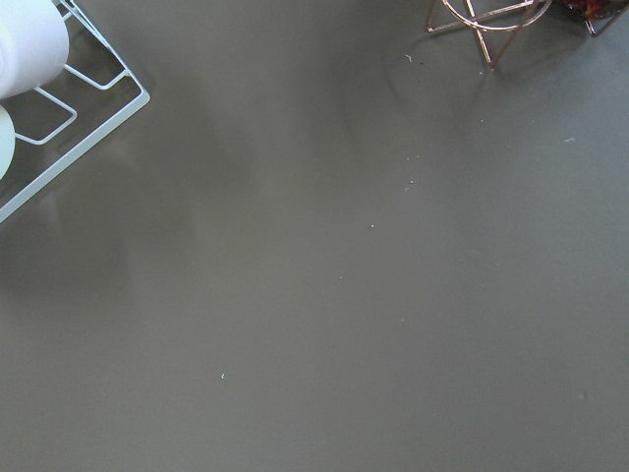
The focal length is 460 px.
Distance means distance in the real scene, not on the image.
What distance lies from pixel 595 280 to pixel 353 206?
200 millimetres

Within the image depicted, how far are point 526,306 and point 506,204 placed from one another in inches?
3.27

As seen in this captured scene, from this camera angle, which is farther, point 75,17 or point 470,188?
point 75,17

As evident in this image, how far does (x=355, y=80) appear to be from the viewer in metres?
0.39

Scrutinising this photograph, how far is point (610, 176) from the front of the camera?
0.37 metres

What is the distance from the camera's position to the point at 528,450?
1.156 feet

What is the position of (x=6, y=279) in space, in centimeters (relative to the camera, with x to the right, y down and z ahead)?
(-26.4, 3.5, 38.9)

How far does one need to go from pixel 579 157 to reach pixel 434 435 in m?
0.25

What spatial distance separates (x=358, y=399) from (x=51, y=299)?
0.27m

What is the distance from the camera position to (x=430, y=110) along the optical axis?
38.1cm

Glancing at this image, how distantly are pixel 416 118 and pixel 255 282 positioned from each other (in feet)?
0.63

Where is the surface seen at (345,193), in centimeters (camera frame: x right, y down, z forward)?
(2.5, -3.8, 37.9)

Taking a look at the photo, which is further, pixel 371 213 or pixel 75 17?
pixel 75 17

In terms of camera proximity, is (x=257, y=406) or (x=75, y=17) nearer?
(x=257, y=406)

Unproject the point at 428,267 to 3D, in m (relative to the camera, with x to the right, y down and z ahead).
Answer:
(0.092, 0.024, 0.369)

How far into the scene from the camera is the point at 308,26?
15.49 inches

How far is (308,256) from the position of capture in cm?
37.6

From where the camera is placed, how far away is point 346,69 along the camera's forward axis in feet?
1.27

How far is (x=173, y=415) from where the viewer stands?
1.216 ft

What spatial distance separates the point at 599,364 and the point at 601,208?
12.2cm

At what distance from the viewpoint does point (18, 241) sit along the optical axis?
0.39m
